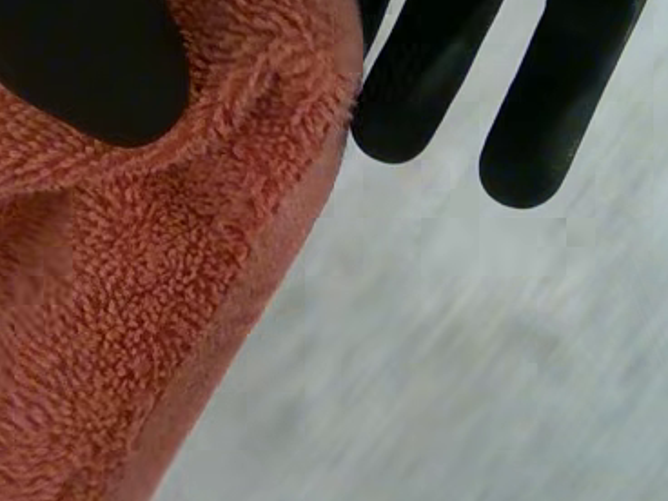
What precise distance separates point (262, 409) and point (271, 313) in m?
0.071

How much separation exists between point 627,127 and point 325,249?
26.8 cm

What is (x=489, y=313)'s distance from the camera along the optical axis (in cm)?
55.1

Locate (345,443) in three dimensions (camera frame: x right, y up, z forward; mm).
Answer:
(8, -137, 526)

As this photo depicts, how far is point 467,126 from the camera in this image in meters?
0.588

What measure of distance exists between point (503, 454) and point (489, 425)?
2.1 centimetres

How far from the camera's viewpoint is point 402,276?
559 millimetres

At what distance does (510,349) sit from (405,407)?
8.9 cm

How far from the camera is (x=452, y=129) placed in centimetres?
58.8

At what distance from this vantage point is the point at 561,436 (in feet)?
1.728

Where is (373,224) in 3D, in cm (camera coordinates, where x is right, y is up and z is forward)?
(3.0, 2.2, 56.9)

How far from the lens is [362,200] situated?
57.4cm

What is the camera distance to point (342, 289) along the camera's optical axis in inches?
21.89

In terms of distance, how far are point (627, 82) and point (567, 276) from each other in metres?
0.179

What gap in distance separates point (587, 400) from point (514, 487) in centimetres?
8.2

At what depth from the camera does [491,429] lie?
0.528 meters

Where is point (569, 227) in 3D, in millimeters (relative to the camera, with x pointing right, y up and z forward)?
(183, 19, 568)

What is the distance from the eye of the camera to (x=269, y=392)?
53.5cm
